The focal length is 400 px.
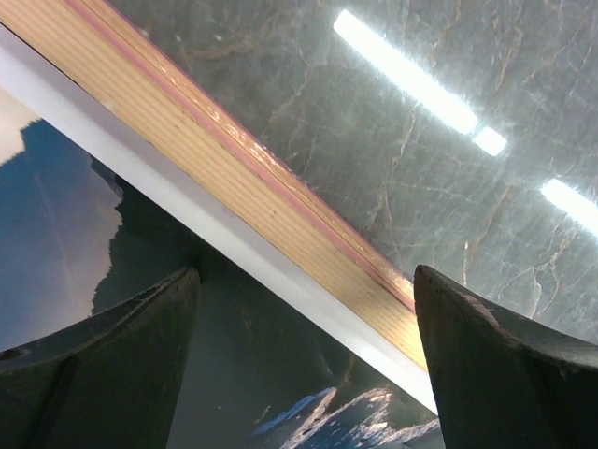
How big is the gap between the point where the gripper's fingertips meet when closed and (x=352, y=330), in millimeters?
42

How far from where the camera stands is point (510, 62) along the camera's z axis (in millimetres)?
140

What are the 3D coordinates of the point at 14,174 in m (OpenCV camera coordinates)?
(-0.096, -0.017, 0.138)

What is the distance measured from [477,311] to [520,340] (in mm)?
19

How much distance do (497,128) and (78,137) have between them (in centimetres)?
14.8

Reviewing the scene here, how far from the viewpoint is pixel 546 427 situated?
0.065 meters

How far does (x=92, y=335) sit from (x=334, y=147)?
9.7cm

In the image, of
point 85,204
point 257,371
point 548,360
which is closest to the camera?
point 548,360

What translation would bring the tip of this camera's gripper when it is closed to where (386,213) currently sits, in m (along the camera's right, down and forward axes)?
(0.032, -0.023, 0.009)

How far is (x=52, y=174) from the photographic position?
0.139 m

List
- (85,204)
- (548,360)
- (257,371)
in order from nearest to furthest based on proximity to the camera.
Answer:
(548,360)
(85,204)
(257,371)

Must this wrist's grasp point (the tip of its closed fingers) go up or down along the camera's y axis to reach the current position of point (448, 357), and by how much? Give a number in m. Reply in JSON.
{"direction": "down", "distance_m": 0.018}

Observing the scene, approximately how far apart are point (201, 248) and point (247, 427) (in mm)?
94

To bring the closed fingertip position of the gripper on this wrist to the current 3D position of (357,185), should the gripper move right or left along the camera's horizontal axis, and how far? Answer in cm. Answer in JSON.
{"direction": "right", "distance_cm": 2.0}

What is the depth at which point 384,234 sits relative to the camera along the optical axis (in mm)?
161

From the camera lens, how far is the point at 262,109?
0.457ft

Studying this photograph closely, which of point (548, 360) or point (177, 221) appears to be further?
point (177, 221)

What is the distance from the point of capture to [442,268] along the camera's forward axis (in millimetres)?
170

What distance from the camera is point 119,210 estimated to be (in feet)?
0.477

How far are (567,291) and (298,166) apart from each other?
13.7 centimetres

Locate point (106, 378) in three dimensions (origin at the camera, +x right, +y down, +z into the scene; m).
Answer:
(-0.038, 0.031, 0.081)

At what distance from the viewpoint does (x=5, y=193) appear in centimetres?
14.0

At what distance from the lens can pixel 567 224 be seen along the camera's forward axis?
16.6cm

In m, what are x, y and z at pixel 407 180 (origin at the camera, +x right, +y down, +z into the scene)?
(0.042, -0.017, 0.153)

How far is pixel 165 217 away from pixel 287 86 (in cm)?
6.3

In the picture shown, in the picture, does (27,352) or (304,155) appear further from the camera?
(304,155)

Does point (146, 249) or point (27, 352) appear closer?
point (27, 352)
